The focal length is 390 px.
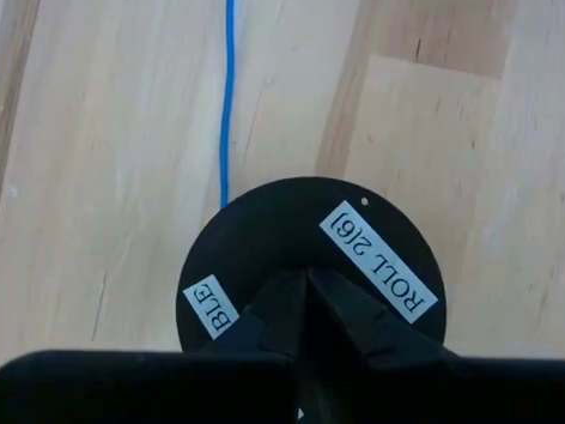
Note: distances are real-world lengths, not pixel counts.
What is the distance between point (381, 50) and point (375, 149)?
0.111ft

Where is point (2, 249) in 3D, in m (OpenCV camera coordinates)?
(-0.098, 0.013, 0.129)

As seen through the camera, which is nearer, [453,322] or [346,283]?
[346,283]

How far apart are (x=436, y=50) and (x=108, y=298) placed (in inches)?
5.49

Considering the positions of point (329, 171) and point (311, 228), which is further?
point (329, 171)

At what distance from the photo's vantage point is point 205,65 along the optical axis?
0.133m

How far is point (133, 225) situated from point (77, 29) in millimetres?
74

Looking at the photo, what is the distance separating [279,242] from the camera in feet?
0.329

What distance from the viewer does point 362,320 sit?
0.231 feet

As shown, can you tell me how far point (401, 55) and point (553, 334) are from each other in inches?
4.06

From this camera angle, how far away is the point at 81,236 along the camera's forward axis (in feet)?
0.426

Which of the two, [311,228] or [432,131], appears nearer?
[311,228]

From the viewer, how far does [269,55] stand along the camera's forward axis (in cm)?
13.3

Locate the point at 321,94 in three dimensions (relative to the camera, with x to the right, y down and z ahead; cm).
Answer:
(1.3, -4.0, 13.3)

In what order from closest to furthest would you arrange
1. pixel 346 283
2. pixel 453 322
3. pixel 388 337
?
pixel 388 337 < pixel 346 283 < pixel 453 322

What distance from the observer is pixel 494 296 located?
5.05 inches

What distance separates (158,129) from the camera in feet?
0.433

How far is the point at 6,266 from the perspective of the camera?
0.129 m

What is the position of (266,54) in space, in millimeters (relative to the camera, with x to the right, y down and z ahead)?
(-6, -54, 133)

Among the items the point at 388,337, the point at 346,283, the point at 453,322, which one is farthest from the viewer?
the point at 453,322

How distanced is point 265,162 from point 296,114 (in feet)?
0.064

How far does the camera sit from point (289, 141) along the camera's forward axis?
0.132 metres

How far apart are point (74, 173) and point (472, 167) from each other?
0.135 m
